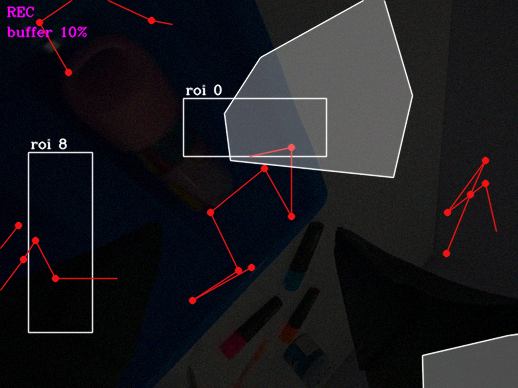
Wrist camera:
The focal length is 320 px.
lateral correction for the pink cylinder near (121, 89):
left
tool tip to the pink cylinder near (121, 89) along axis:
5cm
